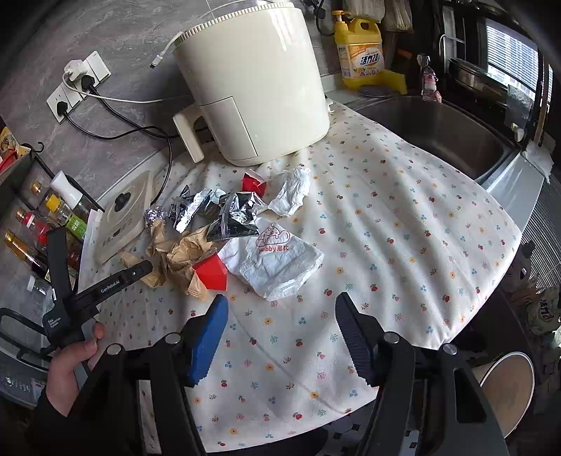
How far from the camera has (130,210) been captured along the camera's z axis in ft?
1.203

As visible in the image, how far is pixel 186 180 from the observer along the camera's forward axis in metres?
0.391

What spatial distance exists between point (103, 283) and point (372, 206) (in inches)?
12.47

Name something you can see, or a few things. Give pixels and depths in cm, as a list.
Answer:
- white printed wrapper (277,260): 23.4 cm
- red scrap (210,275): 22.7 cm

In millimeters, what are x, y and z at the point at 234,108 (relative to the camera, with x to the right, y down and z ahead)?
(-65, -183, 255)

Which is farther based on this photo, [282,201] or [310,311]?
[282,201]

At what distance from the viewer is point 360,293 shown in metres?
0.195

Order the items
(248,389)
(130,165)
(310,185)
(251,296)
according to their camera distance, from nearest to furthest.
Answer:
(248,389), (251,296), (310,185), (130,165)

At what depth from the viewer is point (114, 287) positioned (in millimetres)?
170

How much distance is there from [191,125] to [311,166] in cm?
22.8

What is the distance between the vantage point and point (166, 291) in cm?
26.1

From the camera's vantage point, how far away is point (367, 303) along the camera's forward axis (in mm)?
188

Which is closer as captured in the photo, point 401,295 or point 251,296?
point 401,295

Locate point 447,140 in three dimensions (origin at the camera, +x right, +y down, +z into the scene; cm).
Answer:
(45.8, -27.4, 41.1)

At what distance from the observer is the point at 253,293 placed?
0.747 ft

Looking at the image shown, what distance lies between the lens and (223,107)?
0.827 feet

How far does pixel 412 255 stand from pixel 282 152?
0.247 metres

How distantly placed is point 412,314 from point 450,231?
0.112 meters
